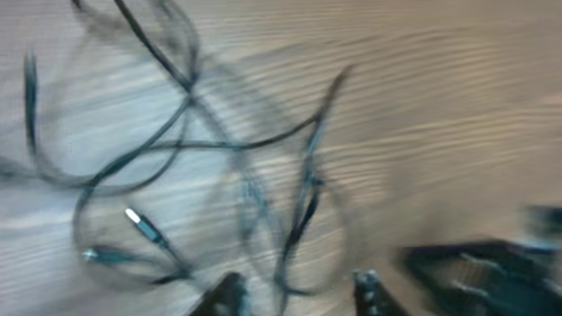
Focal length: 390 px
Question: Estimate the camera's range to the spot at (506, 153).
Answer: ~49.9 cm.

Question: Let me check the distance from the spot at (538, 39) to the spot at (304, 292).
Answer: ~49.7 cm.

Question: what is distance of the spot at (345, 14) to the camera
Answer: ~43.7 cm.

